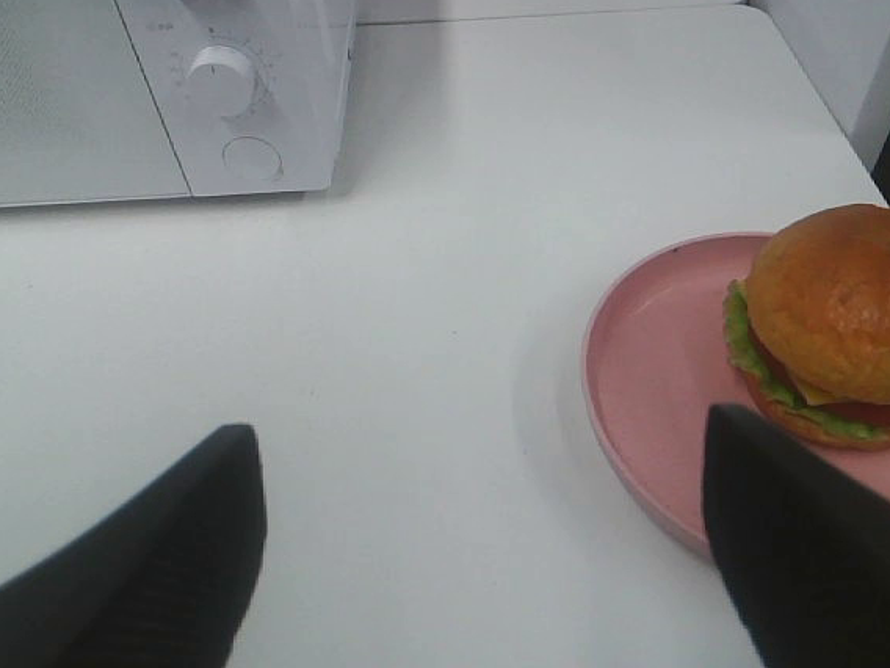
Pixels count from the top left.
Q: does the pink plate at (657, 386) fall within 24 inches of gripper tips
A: yes
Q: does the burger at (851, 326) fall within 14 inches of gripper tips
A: yes
